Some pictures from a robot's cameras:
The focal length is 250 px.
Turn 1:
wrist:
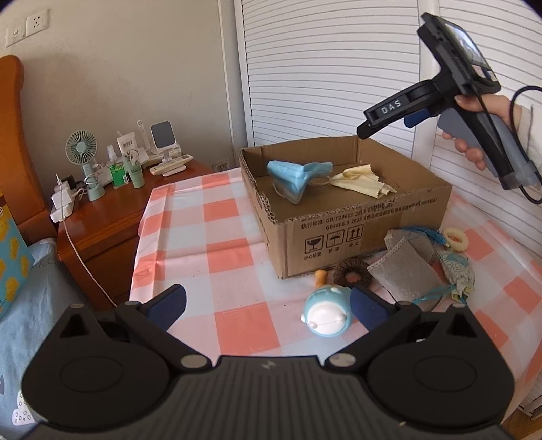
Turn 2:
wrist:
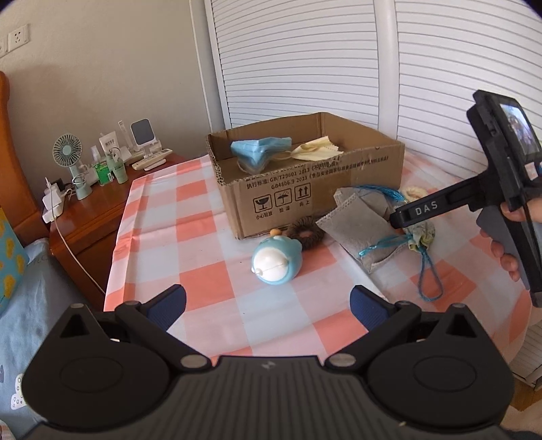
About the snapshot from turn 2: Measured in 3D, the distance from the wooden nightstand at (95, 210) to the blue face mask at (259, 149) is 478 mm.
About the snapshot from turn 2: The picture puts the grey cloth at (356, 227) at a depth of 253 mm.
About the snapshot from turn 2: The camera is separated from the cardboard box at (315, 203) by 297 mm.
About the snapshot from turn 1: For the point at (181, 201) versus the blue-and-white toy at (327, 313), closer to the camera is the blue-and-white toy at (327, 313).
